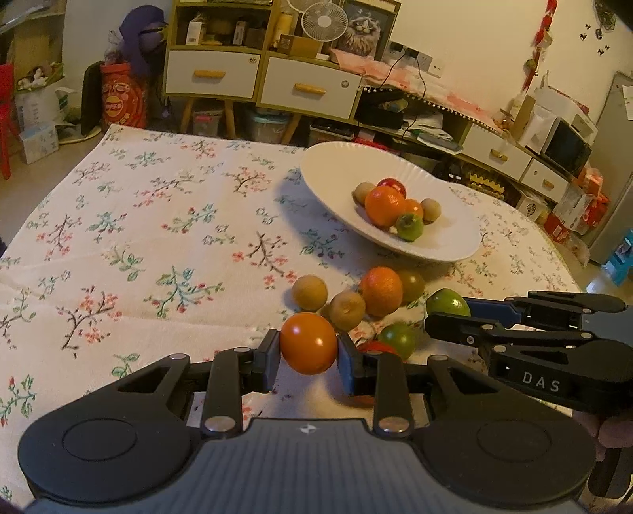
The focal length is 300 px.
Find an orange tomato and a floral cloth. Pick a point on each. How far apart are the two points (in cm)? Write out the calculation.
Orange tomato: pixel (309, 343), depth ≈ 13.6 cm
Floral cloth: pixel (139, 245), depth ≈ 21.1 cm
Offset across the image ≈ 14.7 cm
Depth offset = 21.1 - 13.6 = 7.5 cm
Straight-line distance = sqrt(offset across the image^2 + depth offset^2) = sqrt(14.7^2 + 7.5^2) = 16.5 cm
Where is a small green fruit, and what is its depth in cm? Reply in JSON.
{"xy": [398, 337], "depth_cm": 18.6}
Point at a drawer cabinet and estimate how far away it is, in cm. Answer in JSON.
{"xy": [261, 83], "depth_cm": 92.8}
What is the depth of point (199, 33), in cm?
76.4
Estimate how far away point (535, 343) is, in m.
0.114
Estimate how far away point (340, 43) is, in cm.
100.3
